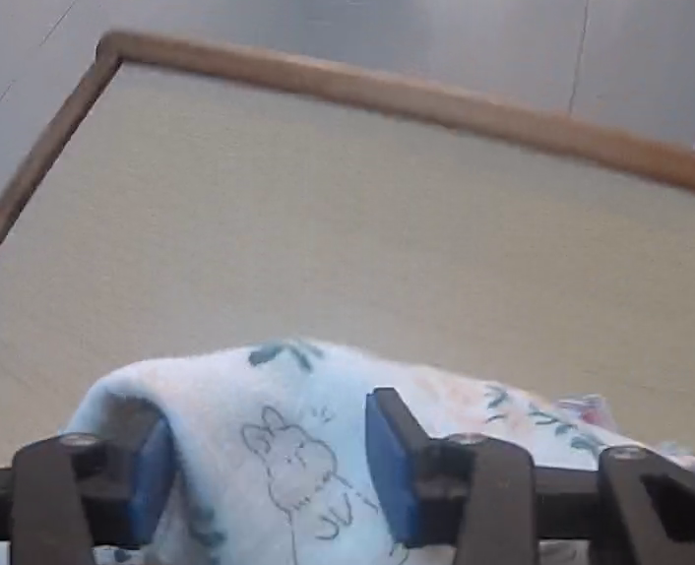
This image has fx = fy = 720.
The nearer to the camera, of point (548, 54) and point (267, 219), is point (267, 219).
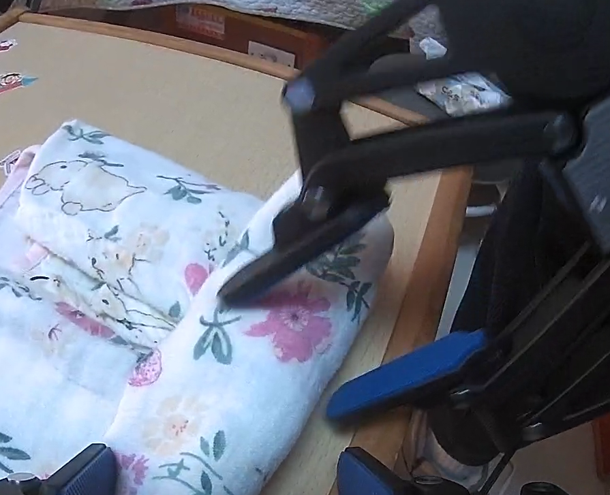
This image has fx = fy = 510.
The nearer to the camera, of point (61, 427) and point (605, 205), is point (605, 205).
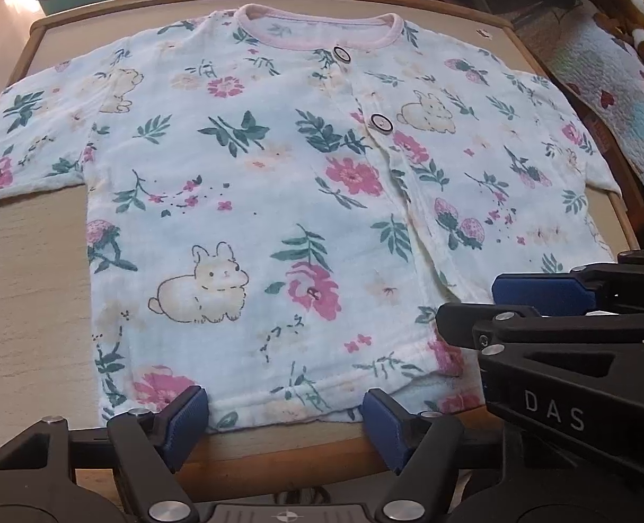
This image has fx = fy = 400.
The nearer to the camera, of point (502, 100) and point (412, 184), is point (412, 184).
